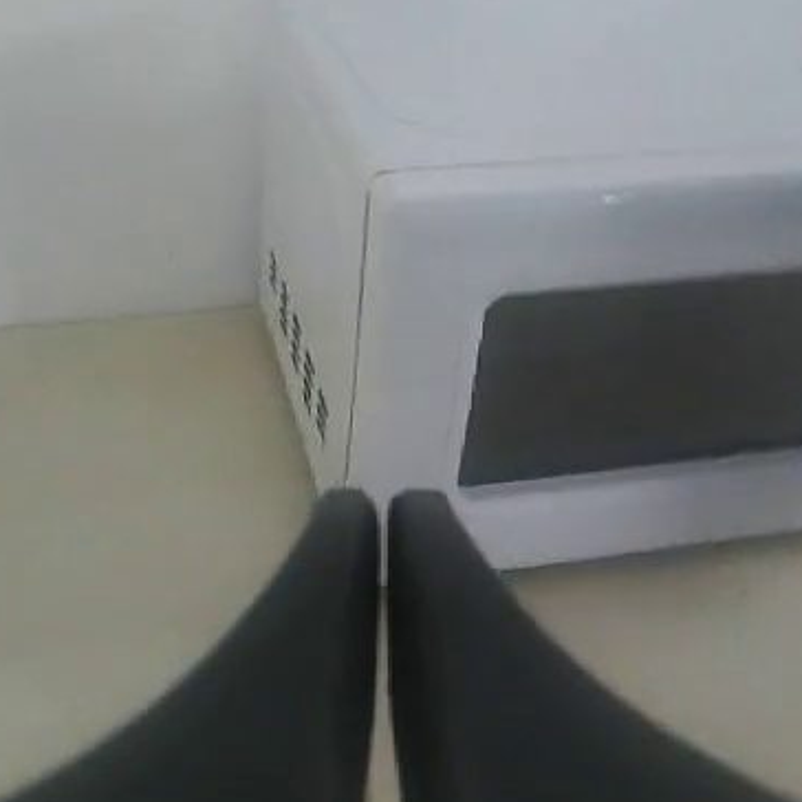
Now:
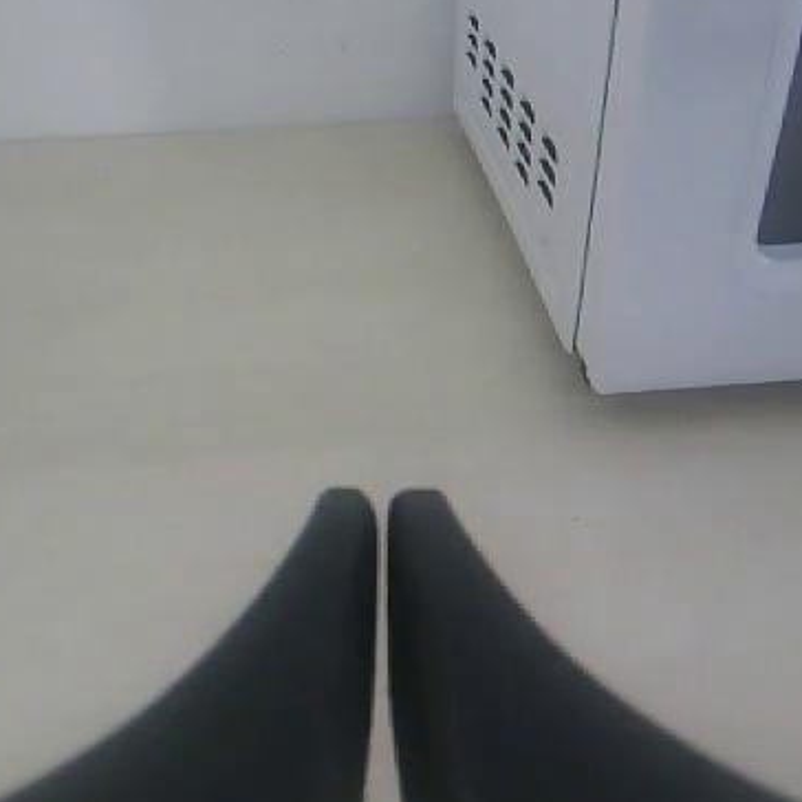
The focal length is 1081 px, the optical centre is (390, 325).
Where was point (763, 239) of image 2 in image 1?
[461, 482]
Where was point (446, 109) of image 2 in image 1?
[253, 297]
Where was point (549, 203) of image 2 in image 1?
[322, 438]
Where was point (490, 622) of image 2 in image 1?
on the gripper
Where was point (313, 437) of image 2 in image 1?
[144, 621]
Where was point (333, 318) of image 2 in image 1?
[160, 509]
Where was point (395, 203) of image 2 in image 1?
[210, 393]
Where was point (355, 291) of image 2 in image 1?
[177, 482]
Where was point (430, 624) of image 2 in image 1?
on the gripper
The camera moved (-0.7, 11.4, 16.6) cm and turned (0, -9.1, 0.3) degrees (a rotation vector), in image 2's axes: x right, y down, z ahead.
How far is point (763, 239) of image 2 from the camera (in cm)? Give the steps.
In image 1: (461, 482)
Lens distortion: small
Without the rotation = (461, 482) rotated by (0, 9.1, -0.3) degrees = (638, 485)
Parallax in y = 485 − 239 = 246 px
Pixels from centre = 485 − 325 = 160 px
Depth = (focal length × move down − pixels from centre × move ahead) ÷ parallax = (1081 × 11.4 − 160 × 16.6) ÷ 246 = (12323.4 − 2656) ÷ 246 = 9667.4 ÷ 246 = 39.3 cm
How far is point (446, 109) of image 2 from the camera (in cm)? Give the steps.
In image 1: (253, 297)
Lens distortion: small
Without the rotation = (253, 297) rotated by (0, 9.1, -0.3) degrees = (425, 297)
Parallax in y = 297 − 109 = 188 px
Pixels from centre = 297 − 325 = -28 px
Depth = (focal length × move down − pixels from centre × move ahead) ÷ parallax = (1081 × 11.4 − (-28) × 16.6) ÷ 188 = (12323.4 − (-464.8)) ÷ 188 = 12788.2 ÷ 188 = 68.0 cm
